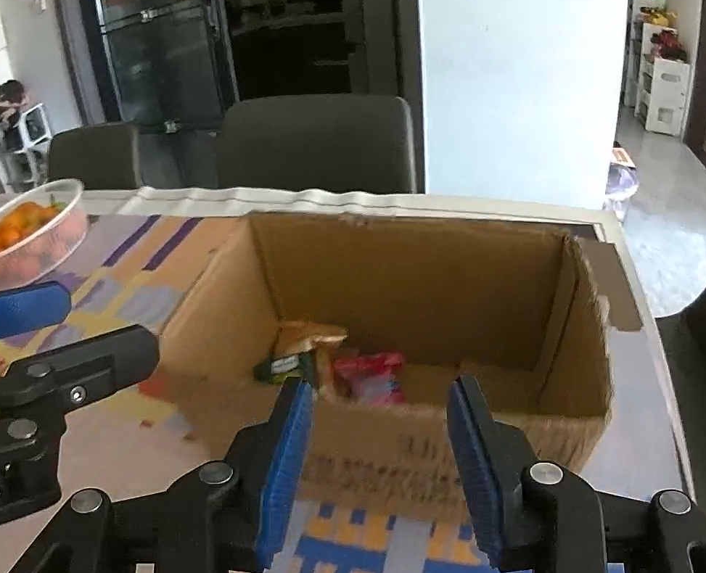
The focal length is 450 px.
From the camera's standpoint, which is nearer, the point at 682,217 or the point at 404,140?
the point at 404,140

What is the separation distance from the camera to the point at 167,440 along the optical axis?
1.146 feet

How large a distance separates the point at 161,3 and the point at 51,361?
1.842 m

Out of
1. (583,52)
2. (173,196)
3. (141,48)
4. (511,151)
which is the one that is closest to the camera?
(173,196)

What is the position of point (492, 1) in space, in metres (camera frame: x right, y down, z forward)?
(0.375, -0.785, 1.007)

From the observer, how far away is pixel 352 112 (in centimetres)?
72.6

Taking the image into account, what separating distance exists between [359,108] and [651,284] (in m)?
1.418

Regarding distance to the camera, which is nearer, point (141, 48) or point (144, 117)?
point (141, 48)

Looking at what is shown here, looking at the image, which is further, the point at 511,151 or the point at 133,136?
the point at 511,151

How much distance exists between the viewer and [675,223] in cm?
177.8

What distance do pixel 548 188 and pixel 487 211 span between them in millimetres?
884

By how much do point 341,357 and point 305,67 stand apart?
3.341 metres

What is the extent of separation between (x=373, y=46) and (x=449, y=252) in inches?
53.21

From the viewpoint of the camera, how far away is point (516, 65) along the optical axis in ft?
3.630

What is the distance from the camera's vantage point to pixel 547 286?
0.954 feet

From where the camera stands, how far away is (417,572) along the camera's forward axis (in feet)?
0.815

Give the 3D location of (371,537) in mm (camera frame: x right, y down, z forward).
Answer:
(11, 172, 273)

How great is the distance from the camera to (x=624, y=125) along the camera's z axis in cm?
281.8

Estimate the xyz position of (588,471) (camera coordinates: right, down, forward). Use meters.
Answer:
(0.174, 0.141, 0.283)

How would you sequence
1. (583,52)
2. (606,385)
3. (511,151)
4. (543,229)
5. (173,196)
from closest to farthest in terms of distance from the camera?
(606,385)
(543,229)
(173,196)
(583,52)
(511,151)

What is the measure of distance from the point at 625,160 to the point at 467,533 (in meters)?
2.051

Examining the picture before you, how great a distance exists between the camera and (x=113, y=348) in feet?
0.390

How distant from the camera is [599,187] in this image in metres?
1.262
